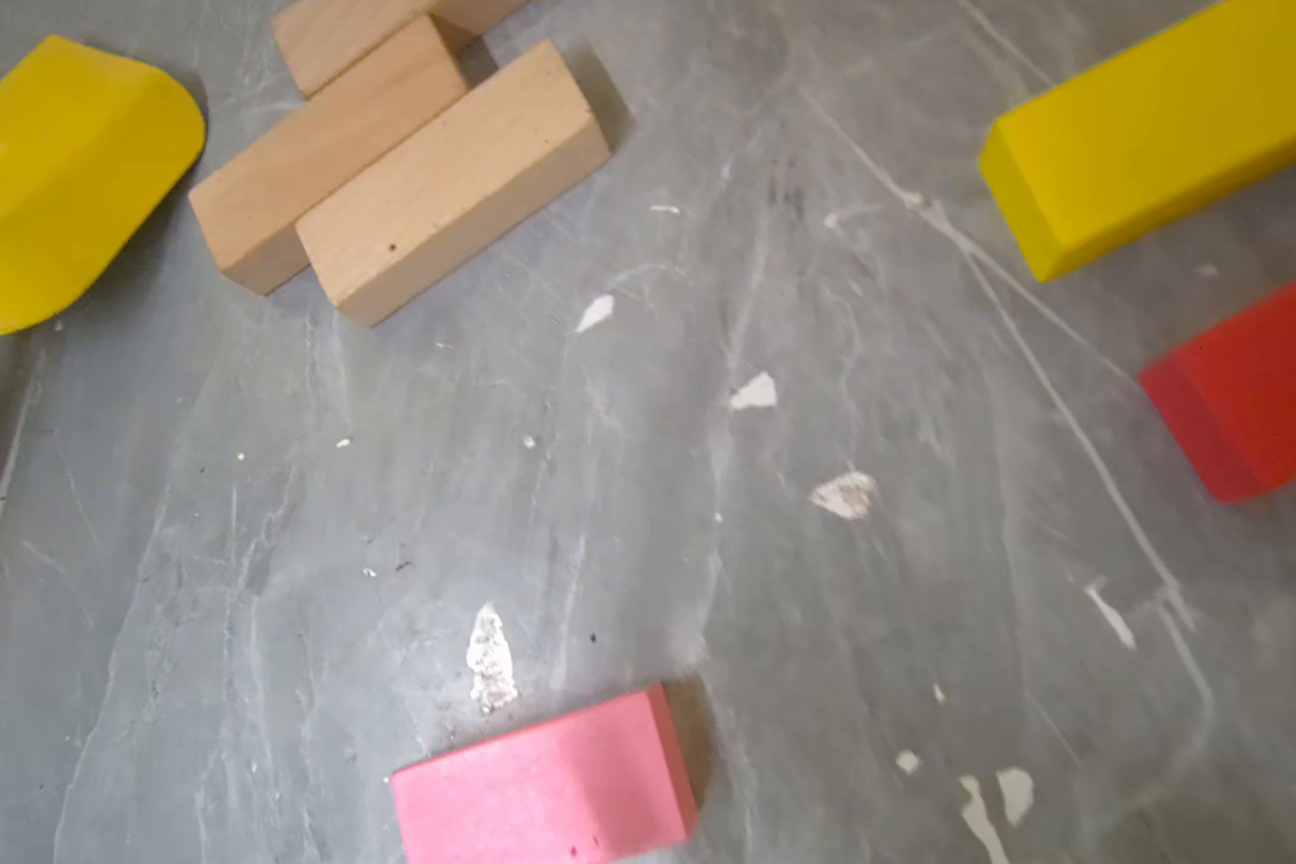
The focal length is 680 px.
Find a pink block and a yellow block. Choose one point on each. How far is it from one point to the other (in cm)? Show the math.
Pink block: at (564, 795), depth ≈ 13.8 cm
Yellow block: at (1250, 84), depth ≈ 12.8 cm
Difference across the image ≈ 18.5 cm
Depth difference = 13.8 - 12.8 = 1.0 cm
Distance = √(difference across the image² + depth difference²) = √(18.5² + 1.0²) = 18.5 cm
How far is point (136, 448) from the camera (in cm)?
18.5
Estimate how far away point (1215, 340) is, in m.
0.125
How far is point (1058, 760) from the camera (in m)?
0.135
